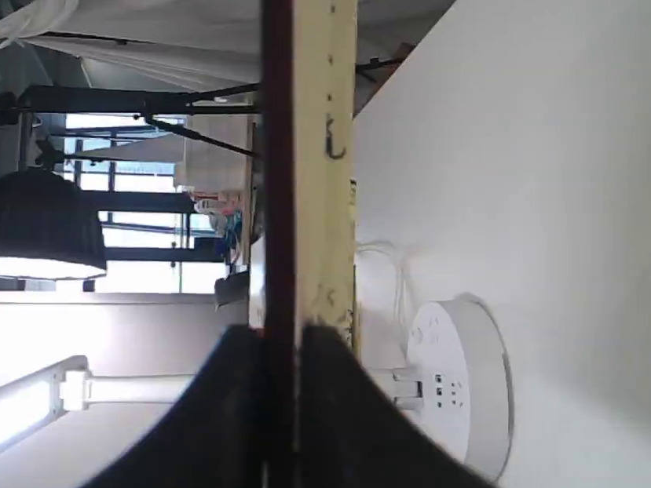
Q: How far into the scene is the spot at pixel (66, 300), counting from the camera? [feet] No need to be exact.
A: 12
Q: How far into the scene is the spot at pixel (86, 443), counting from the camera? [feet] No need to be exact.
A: 11
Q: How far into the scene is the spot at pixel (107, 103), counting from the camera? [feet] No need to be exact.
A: 9
